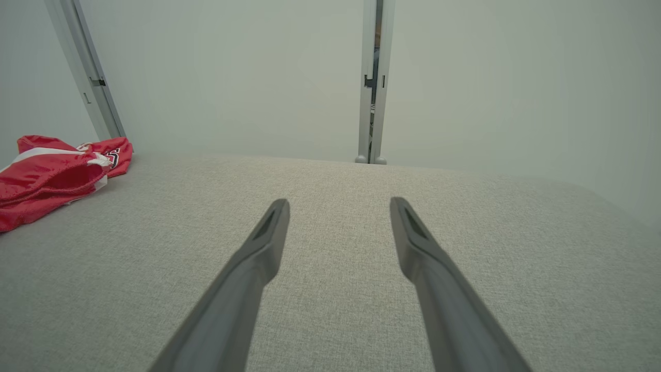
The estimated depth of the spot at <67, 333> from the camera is 217 mm.
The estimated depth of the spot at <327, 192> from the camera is 393 mm.
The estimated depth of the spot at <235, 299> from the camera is 66 mm.
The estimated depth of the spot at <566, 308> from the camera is 224 mm.
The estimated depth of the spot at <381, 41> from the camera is 723 mm.
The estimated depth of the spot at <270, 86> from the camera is 837 mm.
